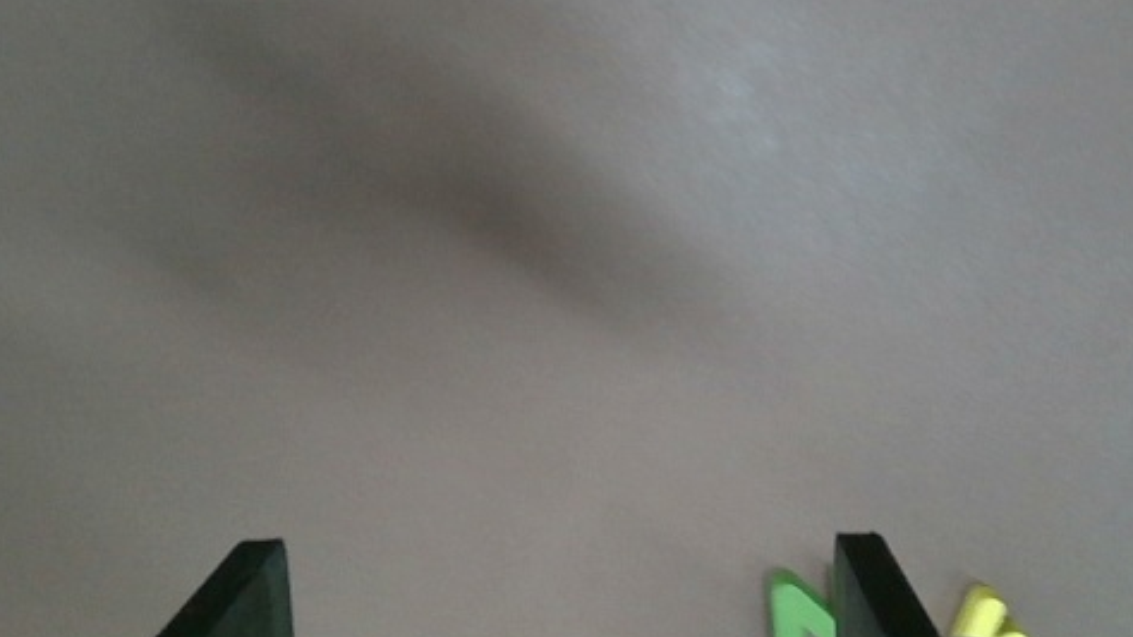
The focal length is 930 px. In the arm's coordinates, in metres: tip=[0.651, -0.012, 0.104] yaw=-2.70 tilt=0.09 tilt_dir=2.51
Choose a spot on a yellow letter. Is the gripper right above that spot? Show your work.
Yellow letter: at (988, 619)
Where the gripper would land: (567, 344)
Gap right in the picture ≈ 0.130 m
Gap up in the picture ≈ -0.094 m
Picture right, in the arm's axes = (cos(yaw), sin(yaw)) = (cos(-2.70), sin(-2.70)) = (-0.904, -0.427)
Picture up, in the arm's axes = (-sin(yaw), cos(yaw)) = (0.427, -0.904)
Move = gap right × picture right + gap up × picture up = 0.130 × (-0.904, -0.427) + (-0.094) × (0.427, -0.904) = (-0.158, 0.029) m
New position = tip + move = (0.651, -0.012) + (-0.158, 0.029) = (0.493, 0.017) m
Length of the move = √((-0.158)² + 0.029²) = 0.161 m
Lined up (within 0.02 m)? 0.161 ≥ 0.02, so no
